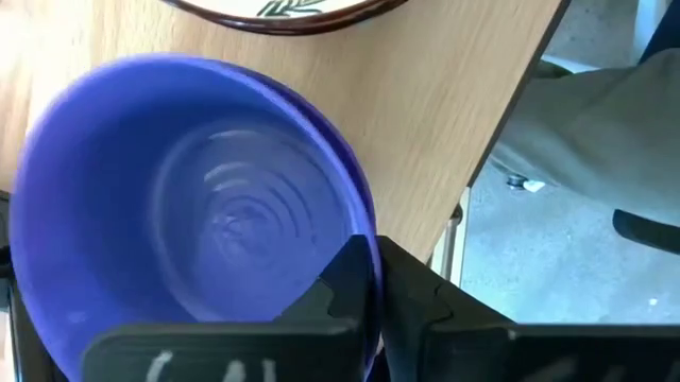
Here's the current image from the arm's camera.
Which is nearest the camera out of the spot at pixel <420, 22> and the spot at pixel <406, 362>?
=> The spot at pixel <406, 362>.
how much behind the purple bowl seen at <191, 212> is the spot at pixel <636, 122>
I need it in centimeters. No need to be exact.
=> Roughly 22 centimetres.
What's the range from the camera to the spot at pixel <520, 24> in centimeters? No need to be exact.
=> Looks like 14 centimetres.
